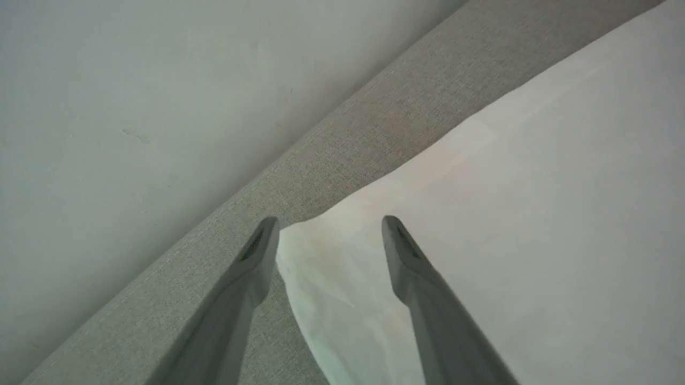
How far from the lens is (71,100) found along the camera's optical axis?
0.420 feet

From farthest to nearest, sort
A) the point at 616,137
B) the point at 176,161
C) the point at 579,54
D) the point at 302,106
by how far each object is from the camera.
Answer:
the point at 302,106
the point at 176,161
the point at 579,54
the point at 616,137

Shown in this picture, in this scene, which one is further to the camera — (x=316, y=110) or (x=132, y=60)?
(x=316, y=110)

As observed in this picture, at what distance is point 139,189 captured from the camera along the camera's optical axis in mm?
203

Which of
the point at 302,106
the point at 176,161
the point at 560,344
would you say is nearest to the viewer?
the point at 560,344

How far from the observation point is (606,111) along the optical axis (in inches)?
5.48

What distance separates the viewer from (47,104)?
12.2cm

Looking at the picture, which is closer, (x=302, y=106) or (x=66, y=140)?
(x=66, y=140)

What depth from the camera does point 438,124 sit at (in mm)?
168

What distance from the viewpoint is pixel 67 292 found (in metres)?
0.24

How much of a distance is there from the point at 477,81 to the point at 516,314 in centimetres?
14.2

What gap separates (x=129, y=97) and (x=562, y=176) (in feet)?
0.77

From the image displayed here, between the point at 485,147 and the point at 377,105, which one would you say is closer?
the point at 485,147

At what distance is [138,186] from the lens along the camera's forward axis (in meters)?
0.20

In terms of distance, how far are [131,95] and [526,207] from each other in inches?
8.55

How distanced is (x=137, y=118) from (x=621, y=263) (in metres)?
0.26

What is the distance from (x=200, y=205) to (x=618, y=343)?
0.30 m

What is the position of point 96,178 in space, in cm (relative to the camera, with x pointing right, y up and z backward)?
(-16.4, 0.4, -17.1)

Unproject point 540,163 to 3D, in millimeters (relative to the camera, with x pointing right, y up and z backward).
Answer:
(103, 11, -132)

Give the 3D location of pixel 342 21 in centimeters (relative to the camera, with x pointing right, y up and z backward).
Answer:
(0.1, 12.2, -19.4)

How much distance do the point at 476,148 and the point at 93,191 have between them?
25.1cm

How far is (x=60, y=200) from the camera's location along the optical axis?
0.17 metres

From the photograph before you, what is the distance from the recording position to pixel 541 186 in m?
0.13
